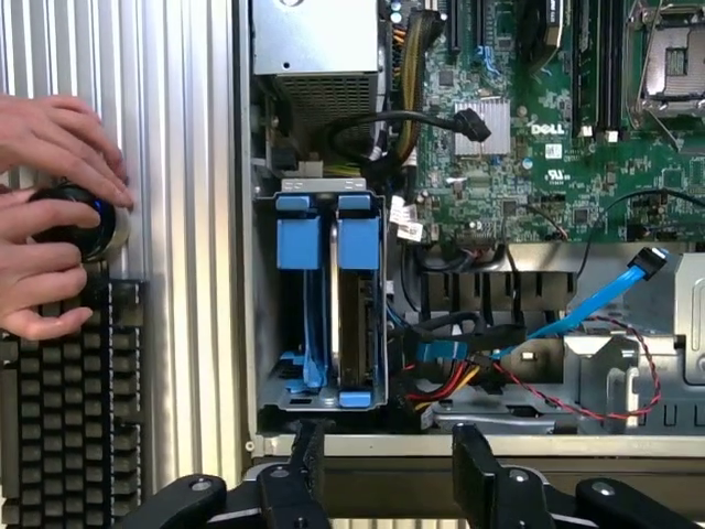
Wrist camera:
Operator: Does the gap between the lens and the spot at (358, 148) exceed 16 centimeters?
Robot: Yes
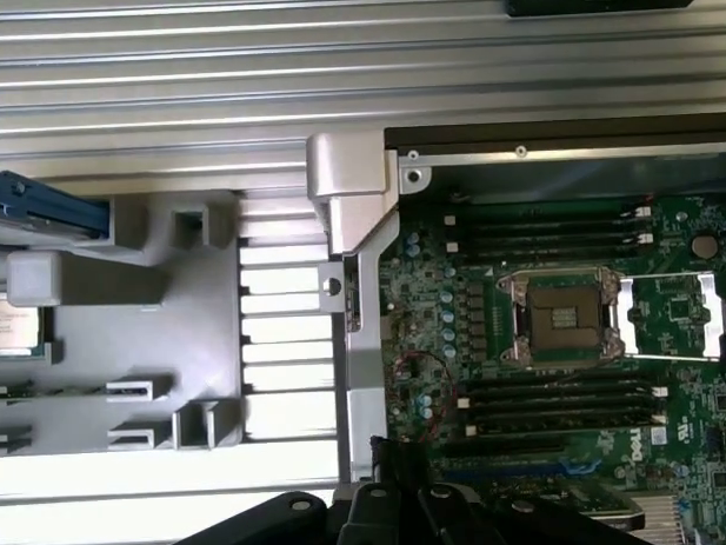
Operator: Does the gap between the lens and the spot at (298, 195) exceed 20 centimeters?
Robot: Yes
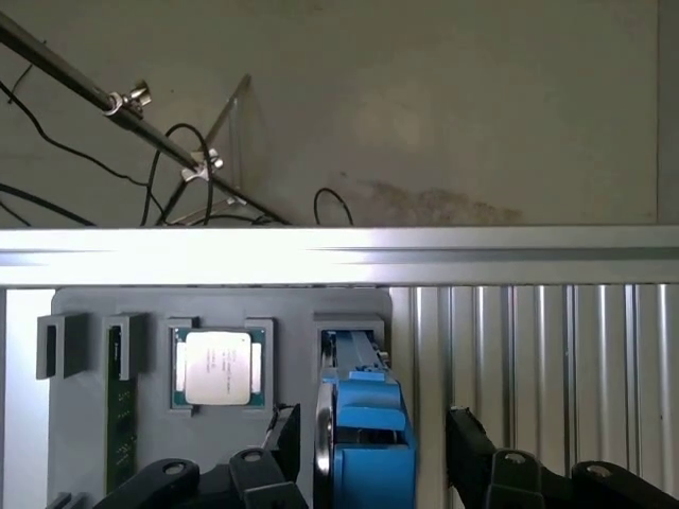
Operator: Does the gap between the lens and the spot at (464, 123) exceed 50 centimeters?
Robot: Yes
